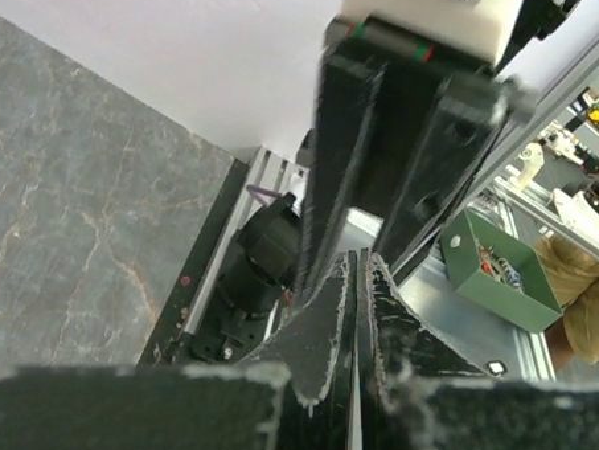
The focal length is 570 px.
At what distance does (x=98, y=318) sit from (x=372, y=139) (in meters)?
0.417

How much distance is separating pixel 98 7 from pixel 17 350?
19.46 inches

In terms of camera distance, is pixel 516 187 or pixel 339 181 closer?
pixel 339 181

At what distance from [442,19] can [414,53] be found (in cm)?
1.5

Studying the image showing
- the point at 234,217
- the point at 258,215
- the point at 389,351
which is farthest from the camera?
the point at 234,217

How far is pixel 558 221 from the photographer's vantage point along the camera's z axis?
1340 mm

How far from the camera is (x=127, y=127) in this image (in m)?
0.753

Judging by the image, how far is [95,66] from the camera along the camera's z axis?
2.616 ft

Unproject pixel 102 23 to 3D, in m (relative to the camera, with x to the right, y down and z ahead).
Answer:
(-0.267, -0.277, 0.800)

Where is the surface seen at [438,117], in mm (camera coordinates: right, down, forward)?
(46, -36, 185)

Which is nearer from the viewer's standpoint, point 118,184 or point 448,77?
point 448,77

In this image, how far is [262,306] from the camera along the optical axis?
623mm

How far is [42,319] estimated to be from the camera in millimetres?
521

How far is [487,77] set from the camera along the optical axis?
18.8 cm

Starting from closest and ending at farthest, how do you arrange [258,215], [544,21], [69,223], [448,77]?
[448,77], [544,21], [258,215], [69,223]

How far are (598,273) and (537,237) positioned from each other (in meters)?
0.244

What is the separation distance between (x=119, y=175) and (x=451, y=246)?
21.40 inches

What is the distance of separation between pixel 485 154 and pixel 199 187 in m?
0.585

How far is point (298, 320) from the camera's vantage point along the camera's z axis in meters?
0.100

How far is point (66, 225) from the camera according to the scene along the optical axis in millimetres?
601

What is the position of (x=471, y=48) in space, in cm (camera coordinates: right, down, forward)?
(5.8, -6.0, 18.5)

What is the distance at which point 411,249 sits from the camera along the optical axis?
21.7 centimetres
